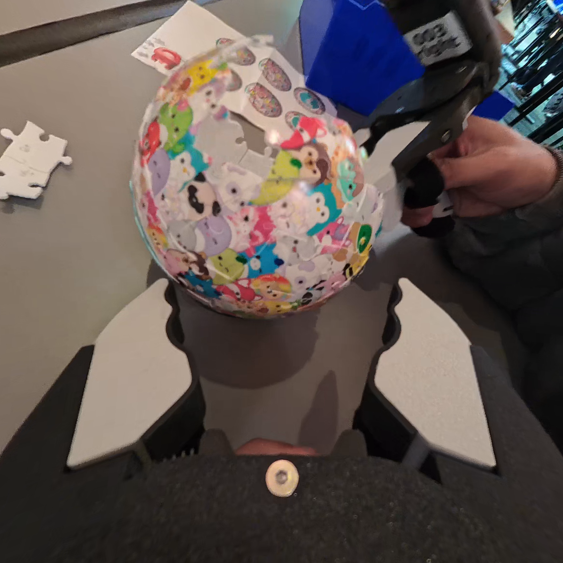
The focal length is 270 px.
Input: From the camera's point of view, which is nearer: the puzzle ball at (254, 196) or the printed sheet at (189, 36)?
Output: The puzzle ball.
